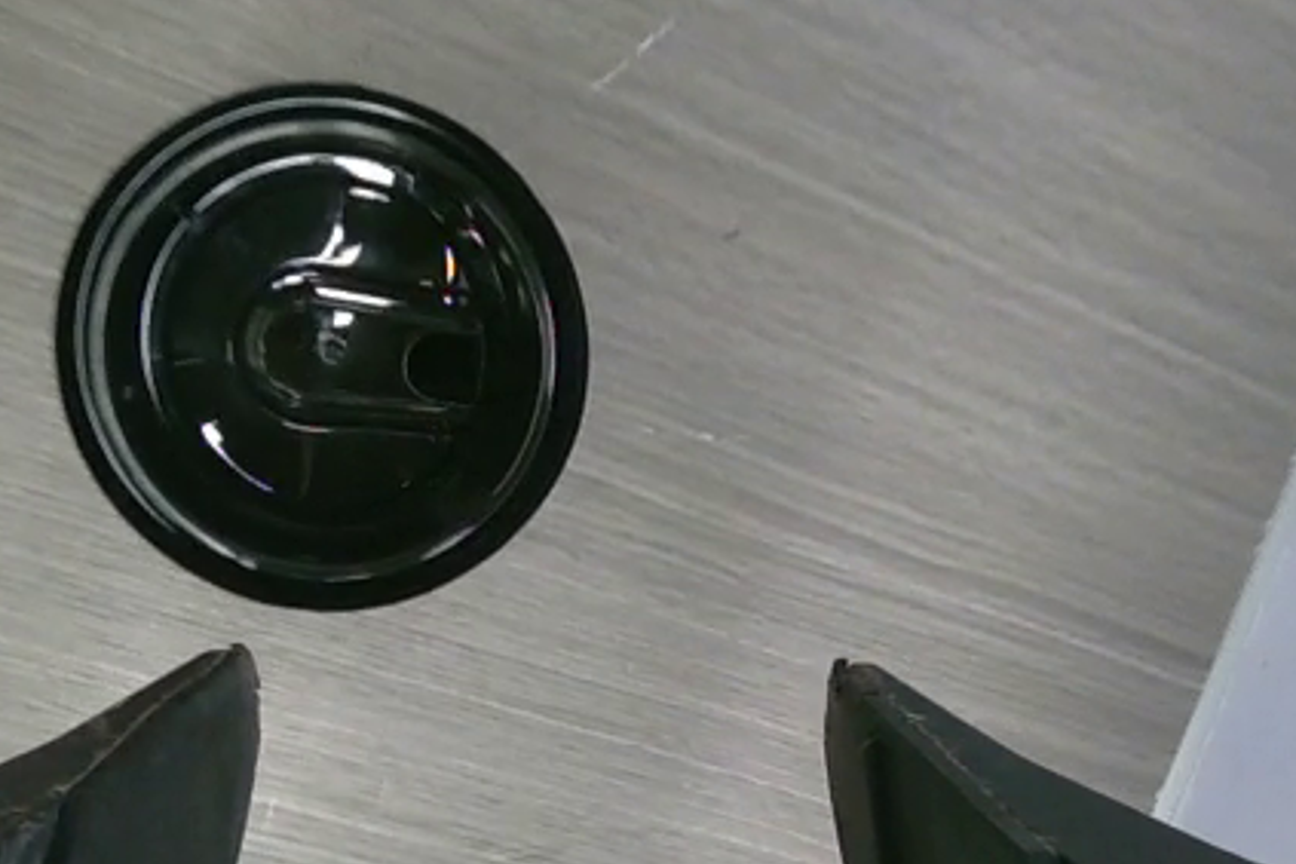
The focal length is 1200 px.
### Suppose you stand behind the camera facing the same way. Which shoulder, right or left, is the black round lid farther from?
right

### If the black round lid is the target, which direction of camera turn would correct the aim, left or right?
left

